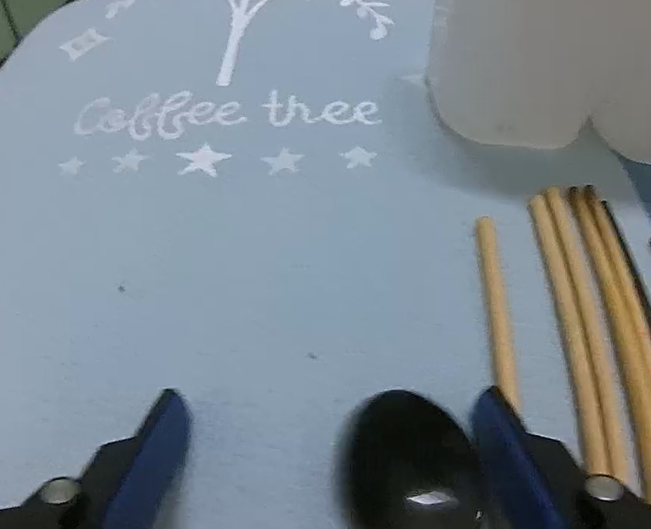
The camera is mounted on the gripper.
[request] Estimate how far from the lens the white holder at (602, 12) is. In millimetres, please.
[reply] About 118 mm
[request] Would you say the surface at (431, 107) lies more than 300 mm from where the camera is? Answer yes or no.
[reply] No
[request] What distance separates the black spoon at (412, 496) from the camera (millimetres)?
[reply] About 90 mm
